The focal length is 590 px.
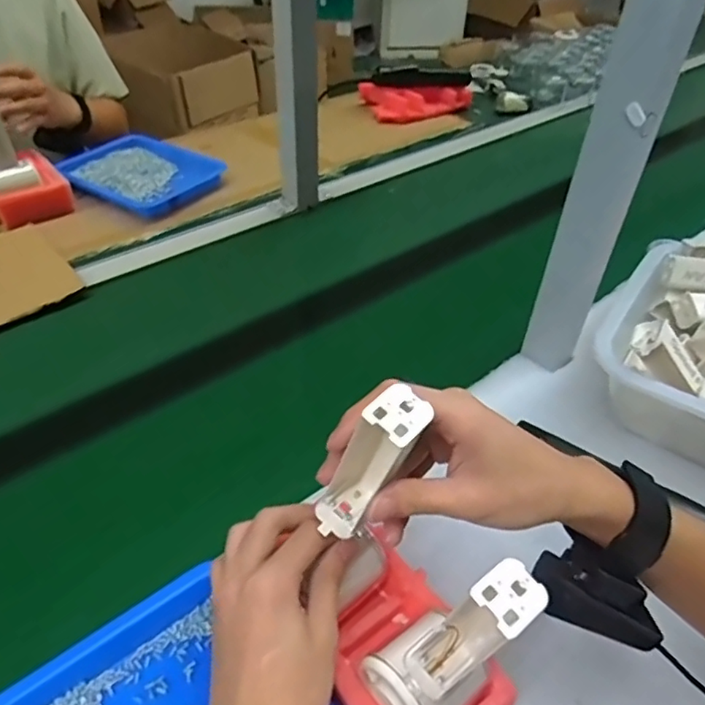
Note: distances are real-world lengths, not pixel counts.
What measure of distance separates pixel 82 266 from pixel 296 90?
1.131ft

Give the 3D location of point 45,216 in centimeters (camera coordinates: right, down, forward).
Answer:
(-41.5, -18.4, 79.3)

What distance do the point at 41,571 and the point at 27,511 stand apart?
0.061 metres

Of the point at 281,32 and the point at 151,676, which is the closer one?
the point at 151,676

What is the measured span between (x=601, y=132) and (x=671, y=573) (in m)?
0.319

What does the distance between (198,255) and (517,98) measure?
70.2 centimetres

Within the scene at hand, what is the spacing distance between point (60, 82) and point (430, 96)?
2.150 ft

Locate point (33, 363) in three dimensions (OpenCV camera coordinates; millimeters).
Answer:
(-349, 12, 643)

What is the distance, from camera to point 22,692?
360 mm

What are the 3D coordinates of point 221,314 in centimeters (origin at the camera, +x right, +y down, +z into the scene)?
(-17.4, -5.1, 78.1)

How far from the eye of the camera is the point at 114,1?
2275 mm

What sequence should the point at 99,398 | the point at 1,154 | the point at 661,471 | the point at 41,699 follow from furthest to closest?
1. the point at 1,154
2. the point at 99,398
3. the point at 661,471
4. the point at 41,699

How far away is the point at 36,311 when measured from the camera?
0.654 meters

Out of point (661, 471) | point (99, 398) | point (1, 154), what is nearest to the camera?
point (661, 471)

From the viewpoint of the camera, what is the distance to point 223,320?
782 millimetres

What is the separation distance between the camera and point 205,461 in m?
0.705

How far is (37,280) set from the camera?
2.241 feet

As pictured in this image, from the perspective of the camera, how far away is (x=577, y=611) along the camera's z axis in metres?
0.332

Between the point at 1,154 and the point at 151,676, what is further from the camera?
the point at 1,154

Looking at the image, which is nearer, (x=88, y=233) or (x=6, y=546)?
(x=6, y=546)

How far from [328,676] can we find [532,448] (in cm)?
16.4

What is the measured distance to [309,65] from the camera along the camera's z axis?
72.7 cm

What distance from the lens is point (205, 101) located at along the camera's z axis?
6.706ft
